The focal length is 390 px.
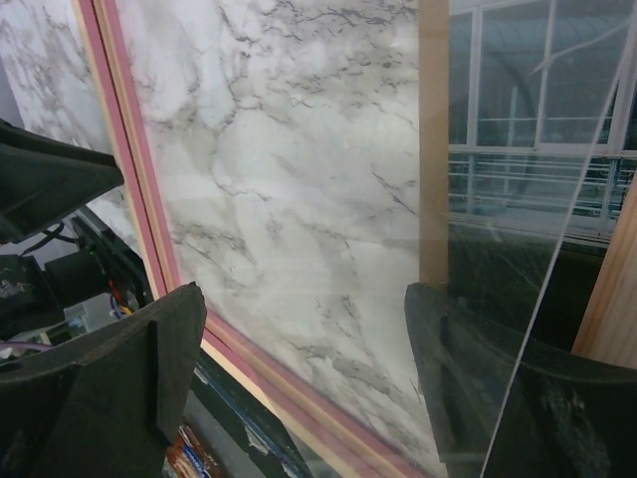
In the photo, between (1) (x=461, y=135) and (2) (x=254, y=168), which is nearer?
(1) (x=461, y=135)

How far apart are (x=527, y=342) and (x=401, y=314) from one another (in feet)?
0.290

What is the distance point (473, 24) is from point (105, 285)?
20.46 inches

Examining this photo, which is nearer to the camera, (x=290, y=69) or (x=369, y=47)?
(x=369, y=47)

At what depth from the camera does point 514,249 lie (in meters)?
0.123

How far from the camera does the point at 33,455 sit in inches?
2.48

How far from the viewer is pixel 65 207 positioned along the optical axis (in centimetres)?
29.2

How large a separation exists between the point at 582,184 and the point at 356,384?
160 mm

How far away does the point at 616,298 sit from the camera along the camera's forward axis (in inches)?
4.11

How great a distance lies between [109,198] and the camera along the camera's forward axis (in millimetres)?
415

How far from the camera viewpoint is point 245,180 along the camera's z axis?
22.3cm

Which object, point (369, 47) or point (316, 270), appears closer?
point (369, 47)

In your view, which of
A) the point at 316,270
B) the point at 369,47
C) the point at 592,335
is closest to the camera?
the point at 592,335

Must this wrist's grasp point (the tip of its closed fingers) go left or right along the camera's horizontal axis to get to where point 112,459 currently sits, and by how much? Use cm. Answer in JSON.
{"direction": "left", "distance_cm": 3.9}

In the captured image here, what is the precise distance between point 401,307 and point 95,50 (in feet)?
0.849

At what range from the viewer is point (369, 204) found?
165 mm

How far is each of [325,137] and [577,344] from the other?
0.390ft

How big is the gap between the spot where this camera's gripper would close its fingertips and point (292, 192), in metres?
0.066

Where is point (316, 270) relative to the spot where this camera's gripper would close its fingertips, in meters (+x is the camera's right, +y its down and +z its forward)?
(0.003, -0.004, 0.059)

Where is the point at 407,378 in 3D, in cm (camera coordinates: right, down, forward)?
(4.2, 6.7, 18.9)

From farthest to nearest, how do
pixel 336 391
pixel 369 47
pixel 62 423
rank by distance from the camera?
pixel 336 391 → pixel 369 47 → pixel 62 423

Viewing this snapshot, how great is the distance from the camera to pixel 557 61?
0.321 feet

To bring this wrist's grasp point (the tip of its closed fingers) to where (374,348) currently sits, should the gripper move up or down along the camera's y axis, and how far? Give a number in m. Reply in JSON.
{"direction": "down", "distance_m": 0.034}

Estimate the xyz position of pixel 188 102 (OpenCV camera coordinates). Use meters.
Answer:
(-0.080, -0.084, 0.234)

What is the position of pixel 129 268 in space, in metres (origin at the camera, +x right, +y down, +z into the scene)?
(-0.222, 0.032, 0.452)

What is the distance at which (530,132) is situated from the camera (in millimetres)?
108
